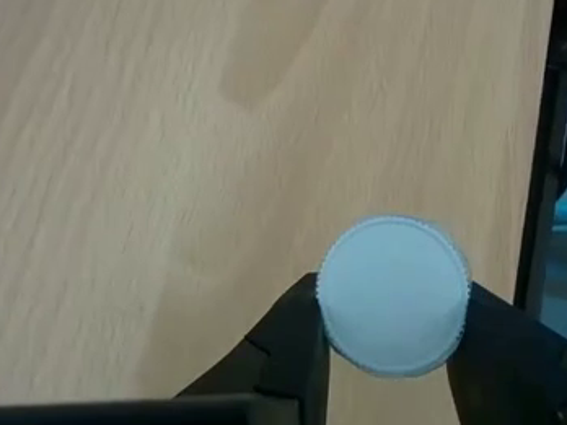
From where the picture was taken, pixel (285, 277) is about 0.162m away.
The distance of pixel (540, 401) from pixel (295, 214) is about 0.112m.
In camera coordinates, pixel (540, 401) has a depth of 0.059m.
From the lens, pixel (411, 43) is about 0.177m away.
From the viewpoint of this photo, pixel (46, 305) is 0.161m away.
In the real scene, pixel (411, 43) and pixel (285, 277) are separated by 0.090m, point to point.
